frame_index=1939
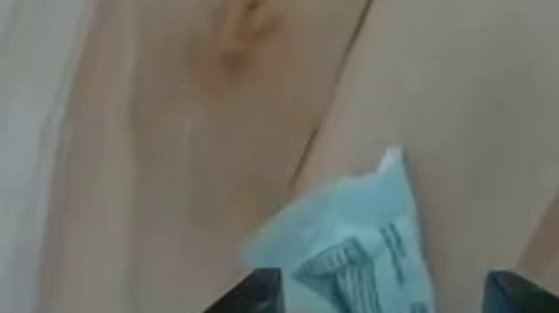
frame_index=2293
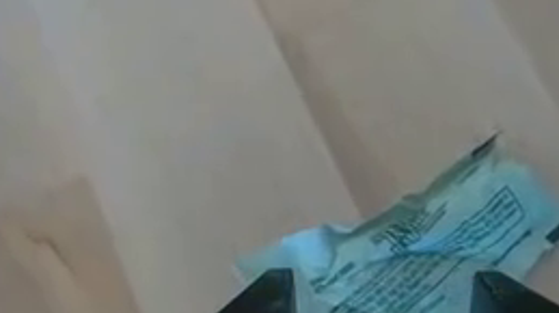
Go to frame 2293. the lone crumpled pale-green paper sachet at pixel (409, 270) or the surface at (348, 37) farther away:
The surface at (348, 37)
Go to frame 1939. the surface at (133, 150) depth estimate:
11.6 cm
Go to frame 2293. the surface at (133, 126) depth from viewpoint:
13.8 cm
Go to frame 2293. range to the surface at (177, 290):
12.6 cm
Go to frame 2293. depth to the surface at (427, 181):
13.3 cm
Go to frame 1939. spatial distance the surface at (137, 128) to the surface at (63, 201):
1.8 cm
